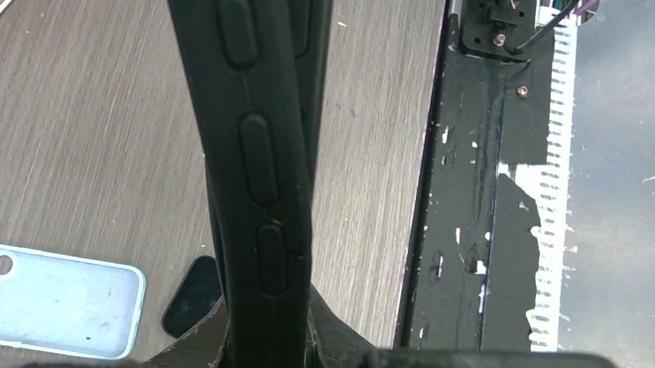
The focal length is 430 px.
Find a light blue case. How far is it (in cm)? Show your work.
Pixel: (61, 306)
Opposite edges: (33, 348), (49, 253)
Apparent span = sqrt((49 - 33)**2 + (348 - 253)**2) = 96 px
True span ~ 7.6 cm
Distance from the camera = focal length * true span / apparent span = 430 * 7.6 / 96 = 34.0 cm
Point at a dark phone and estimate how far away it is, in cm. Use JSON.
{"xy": [198, 293], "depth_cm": 34.9}
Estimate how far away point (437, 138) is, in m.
0.396
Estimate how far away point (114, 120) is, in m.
0.380
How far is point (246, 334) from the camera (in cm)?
6.8
